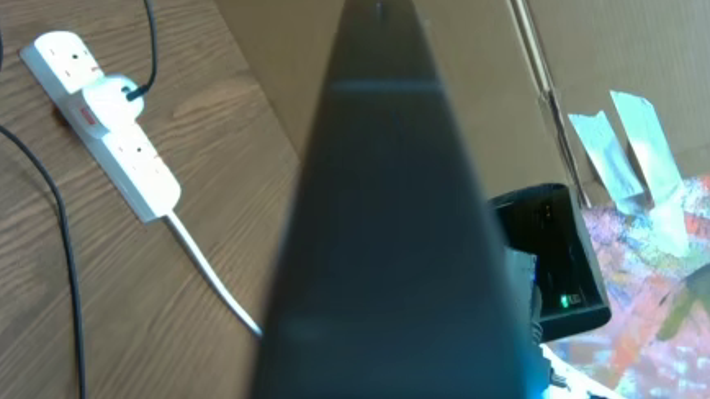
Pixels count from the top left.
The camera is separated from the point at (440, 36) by 824 millimeters.
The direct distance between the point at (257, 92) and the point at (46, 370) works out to 578 millimeters.
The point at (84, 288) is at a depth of 506 millimeters.
